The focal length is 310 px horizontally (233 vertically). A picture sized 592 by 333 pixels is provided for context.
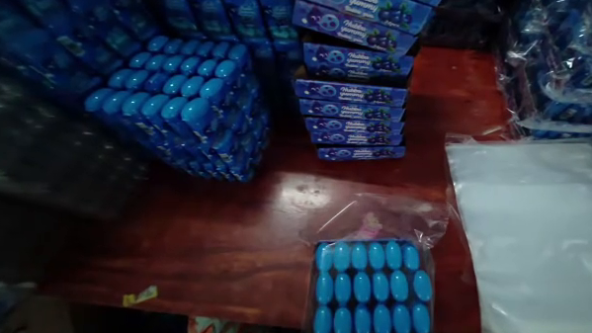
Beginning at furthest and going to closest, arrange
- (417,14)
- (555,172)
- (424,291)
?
(555,172)
(424,291)
(417,14)

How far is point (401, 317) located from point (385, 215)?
15.8cm

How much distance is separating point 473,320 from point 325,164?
0.332 m

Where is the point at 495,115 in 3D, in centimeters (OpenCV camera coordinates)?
(37.1, -12.7, 51.9)

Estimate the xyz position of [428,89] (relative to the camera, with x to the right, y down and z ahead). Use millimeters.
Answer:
(266, -206, 579)

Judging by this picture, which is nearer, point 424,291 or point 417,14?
point 417,14

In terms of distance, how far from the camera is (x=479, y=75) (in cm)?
57.9

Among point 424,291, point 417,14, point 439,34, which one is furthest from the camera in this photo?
point 439,34

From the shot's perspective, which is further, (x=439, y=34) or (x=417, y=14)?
(x=439, y=34)

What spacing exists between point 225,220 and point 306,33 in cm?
34.8

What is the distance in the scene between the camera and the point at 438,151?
0.485 m

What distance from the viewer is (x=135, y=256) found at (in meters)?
0.466

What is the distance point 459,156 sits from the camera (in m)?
0.450

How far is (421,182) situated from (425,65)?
378 millimetres

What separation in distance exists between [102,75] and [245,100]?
14.7 centimetres

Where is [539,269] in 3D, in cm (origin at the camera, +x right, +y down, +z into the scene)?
(30.3, 17.0, 34.8)

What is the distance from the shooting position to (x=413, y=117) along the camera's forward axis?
54.3 centimetres

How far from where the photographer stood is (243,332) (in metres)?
0.497

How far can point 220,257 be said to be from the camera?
44.1cm

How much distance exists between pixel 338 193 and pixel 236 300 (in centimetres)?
22.1

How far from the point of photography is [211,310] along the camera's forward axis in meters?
0.414

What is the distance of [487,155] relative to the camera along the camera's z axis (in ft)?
1.463
